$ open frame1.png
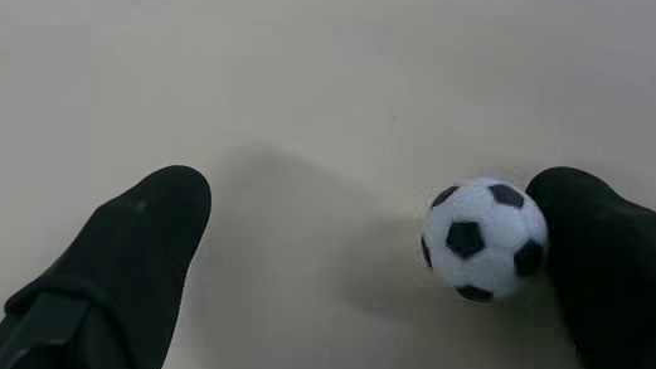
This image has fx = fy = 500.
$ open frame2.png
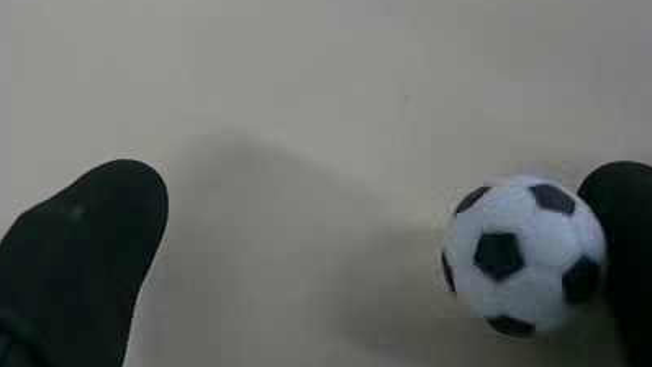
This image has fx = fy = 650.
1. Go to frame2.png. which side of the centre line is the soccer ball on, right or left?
right
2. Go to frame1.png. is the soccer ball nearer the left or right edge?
right
